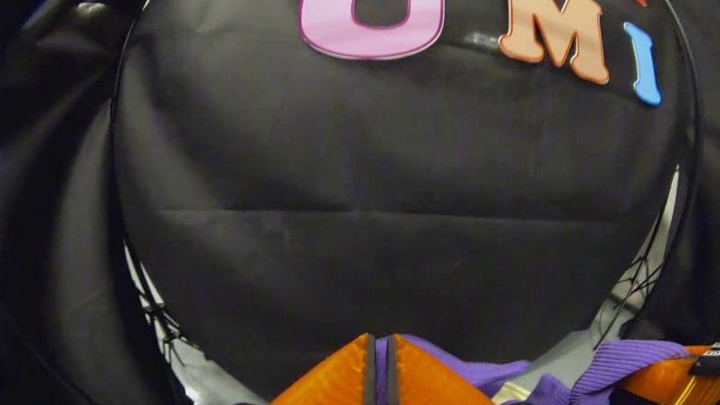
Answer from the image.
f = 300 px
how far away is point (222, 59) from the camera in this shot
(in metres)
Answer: Point (222, 59) lies at roughly 0.380 m from the camera.
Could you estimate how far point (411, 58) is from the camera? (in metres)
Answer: Seen from the camera, point (411, 58) lies at a depth of 0.409 m.
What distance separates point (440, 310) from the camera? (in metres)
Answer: The estimated depth of point (440, 310) from the camera is 0.533 m.
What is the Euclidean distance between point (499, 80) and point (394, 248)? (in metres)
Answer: The 3D distance between point (499, 80) and point (394, 248) comes to 0.386 m.
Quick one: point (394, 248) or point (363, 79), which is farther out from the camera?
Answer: Of point (363, 79) and point (394, 248), the more distant from the viewpoint is point (394, 248).
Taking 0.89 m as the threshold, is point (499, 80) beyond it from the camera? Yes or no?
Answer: no
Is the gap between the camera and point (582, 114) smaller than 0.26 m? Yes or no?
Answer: no
